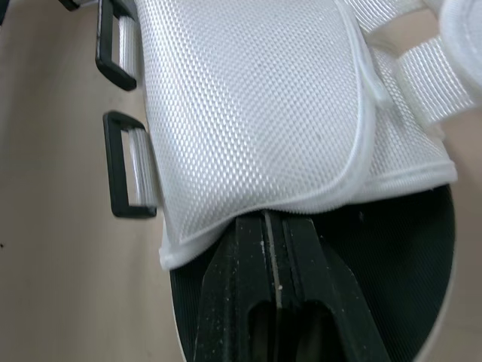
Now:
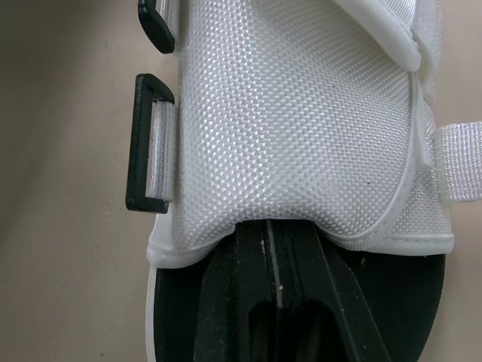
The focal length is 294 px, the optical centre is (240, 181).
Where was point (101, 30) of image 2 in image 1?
[102, 95]
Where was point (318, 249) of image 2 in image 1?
on the gripper
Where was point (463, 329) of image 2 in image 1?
out of view
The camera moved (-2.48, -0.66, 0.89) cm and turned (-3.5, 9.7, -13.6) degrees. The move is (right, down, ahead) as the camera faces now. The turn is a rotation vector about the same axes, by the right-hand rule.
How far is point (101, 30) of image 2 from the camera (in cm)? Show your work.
Same point in image 1: (102, 95)
Lens distortion: small
Corrected for the turn = (102, 95) rotated by (3.5, -9.7, 13.6) degrees = (62, 25)
Shift in x = 62 − 101 = -39 px
Pixels from centre = 62 − 240 = -178 px
Depth = (focal length × move right − pixels from centre × move ahead) / shift = (294 × (-2.48) − (-178) × 0.89) / (-39) = (-729.12 − (-158.42)) / (-39) = -570.7 / (-39) = 14.6 cm
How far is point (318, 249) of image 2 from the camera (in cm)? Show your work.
Same point in image 1: it moves with the camera, so can't triangulate
Depth ≈ 6.0 cm
